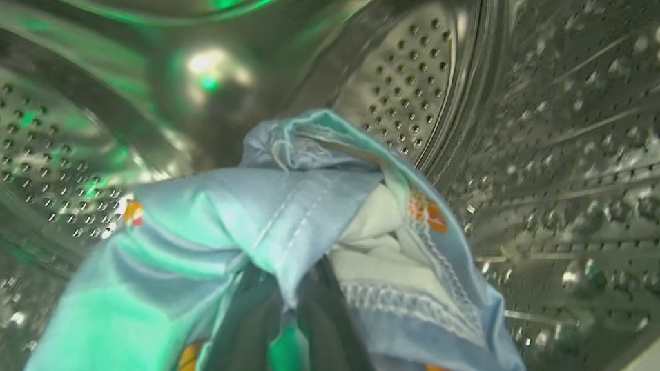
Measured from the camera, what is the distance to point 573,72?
0.872 feet

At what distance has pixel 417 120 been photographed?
34.5 cm

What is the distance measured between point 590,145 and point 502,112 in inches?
3.22

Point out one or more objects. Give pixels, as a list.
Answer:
- soft light-blue garment [298,207]
- perforated steel drum [409,68]

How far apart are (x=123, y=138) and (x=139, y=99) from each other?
4.8 cm

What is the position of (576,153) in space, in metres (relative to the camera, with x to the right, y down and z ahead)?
(0.178, -0.024, 0.262)

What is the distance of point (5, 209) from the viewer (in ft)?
0.886

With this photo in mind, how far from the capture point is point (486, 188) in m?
0.327

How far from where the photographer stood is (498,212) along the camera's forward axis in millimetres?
310

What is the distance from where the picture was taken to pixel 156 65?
241mm

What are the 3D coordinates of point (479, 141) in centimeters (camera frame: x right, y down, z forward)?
(14.1, -4.2, 33.9)

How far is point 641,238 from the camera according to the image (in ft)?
0.707

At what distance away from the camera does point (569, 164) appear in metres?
0.265

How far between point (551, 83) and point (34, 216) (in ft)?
1.511

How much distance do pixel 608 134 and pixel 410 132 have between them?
6.05 inches

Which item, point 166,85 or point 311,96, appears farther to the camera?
point 311,96
